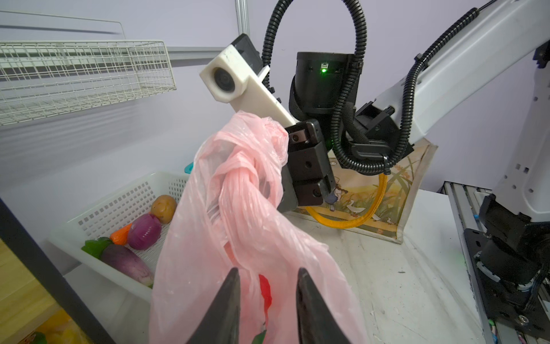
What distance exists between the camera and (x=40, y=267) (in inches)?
6.63

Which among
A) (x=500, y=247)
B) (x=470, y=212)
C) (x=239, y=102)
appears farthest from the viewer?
(x=470, y=212)

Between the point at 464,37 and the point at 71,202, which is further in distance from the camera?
the point at 71,202

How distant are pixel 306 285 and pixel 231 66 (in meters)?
0.143

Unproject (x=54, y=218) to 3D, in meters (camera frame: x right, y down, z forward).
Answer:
(-0.453, 0.096, 0.407)

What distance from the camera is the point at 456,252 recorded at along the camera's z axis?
400 mm

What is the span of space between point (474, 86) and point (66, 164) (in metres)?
0.679

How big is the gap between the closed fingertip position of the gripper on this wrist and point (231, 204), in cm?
4.0

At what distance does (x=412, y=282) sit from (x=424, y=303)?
1.34 inches

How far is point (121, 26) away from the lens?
16.96 inches

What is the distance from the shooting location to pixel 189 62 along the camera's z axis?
59.7 centimetres

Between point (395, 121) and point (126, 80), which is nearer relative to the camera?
point (395, 121)

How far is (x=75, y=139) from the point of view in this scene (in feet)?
1.362

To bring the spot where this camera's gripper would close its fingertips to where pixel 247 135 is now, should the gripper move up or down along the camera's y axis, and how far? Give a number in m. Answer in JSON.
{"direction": "up", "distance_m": 0.071}

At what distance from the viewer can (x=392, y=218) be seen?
432 mm

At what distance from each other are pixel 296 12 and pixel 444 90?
604 millimetres

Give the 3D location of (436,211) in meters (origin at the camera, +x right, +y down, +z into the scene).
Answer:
(0.433, 0.103, 0.501)

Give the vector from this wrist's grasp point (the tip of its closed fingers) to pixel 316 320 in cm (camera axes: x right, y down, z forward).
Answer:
(1.6, -0.5, -3.1)

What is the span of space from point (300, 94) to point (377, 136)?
0.098 meters

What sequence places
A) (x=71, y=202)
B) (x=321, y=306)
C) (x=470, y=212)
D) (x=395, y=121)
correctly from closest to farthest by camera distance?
(x=321, y=306), (x=395, y=121), (x=71, y=202), (x=470, y=212)

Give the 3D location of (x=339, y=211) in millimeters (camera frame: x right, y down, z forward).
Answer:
(173, 98, 478)

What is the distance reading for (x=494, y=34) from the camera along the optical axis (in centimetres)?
17.8

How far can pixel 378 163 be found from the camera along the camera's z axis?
21.1cm

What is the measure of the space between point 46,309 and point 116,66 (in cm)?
43.1

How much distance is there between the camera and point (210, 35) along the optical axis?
63.7 cm

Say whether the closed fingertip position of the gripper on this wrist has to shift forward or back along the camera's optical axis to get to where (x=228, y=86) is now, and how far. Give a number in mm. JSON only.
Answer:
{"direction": "forward", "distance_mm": 67}
